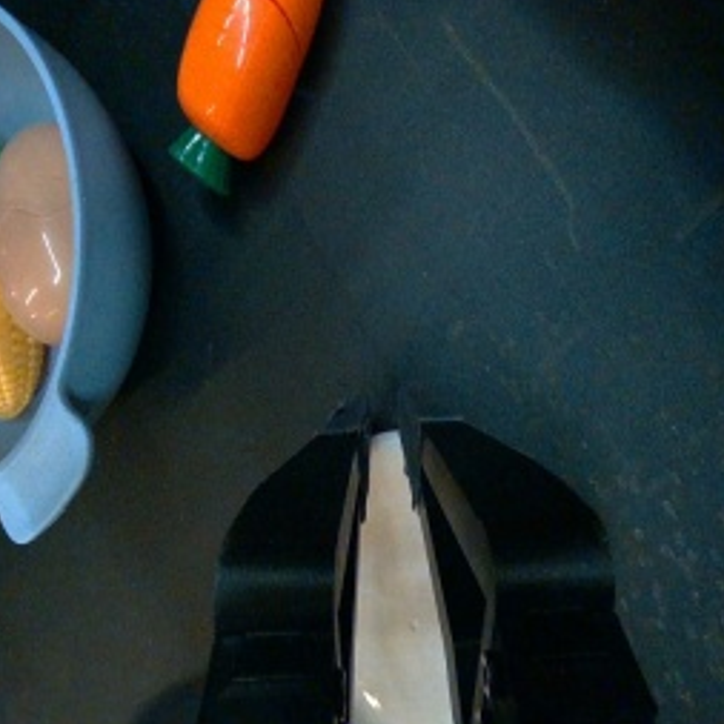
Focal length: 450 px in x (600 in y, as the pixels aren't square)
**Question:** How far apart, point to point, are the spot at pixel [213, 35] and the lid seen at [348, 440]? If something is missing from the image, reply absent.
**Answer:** absent

**Question:** Measure how far the dark desk seen at [539, 253] and the spot at pixel [673, 264] are from each other. If something is missing from the image, reply absent.
**Answer:** 4 centimeters

**Question:** Distance of the toy carrot from the lens? If something is missing from the image, reply absent.
**Answer:** 14 centimeters

**Question:** The spot at pixel [550, 516] — depth?
**Answer:** 8 centimeters

**Question:** Is the spot at pixel [533, 353] less than 22 centimeters away from where the picture was taken? True or false?
**Answer:** True

